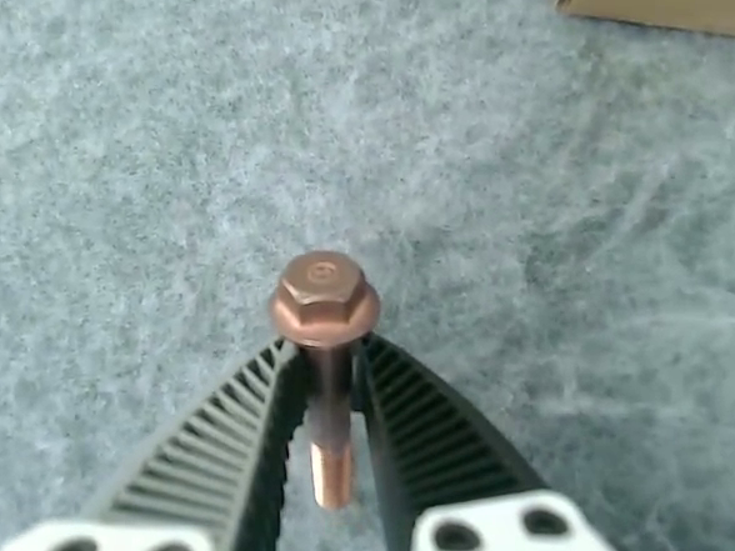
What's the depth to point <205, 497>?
Measured from the camera, point <205, 497> is 8.2 centimetres away.
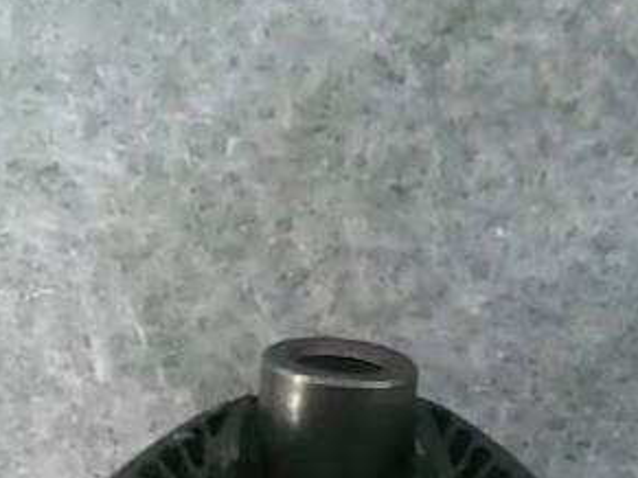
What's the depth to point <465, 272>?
Measured from the camera, point <465, 272> is 13.8 centimetres away.
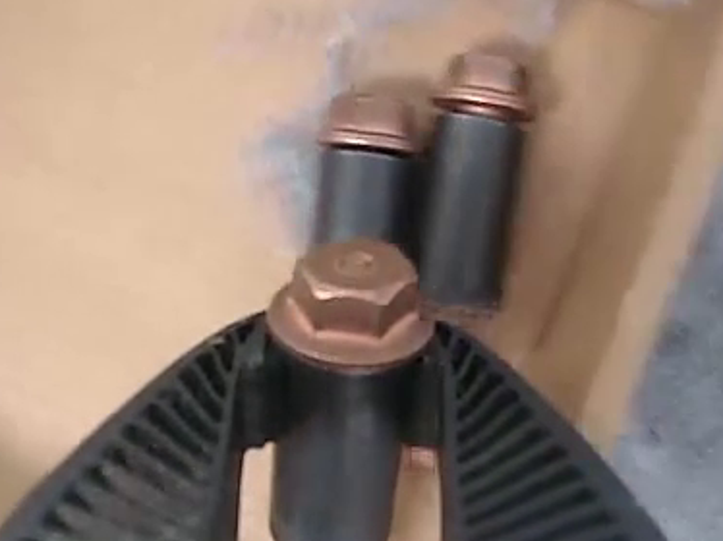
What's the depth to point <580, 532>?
Measured from the camera, point <580, 532> is 8.9 centimetres away.
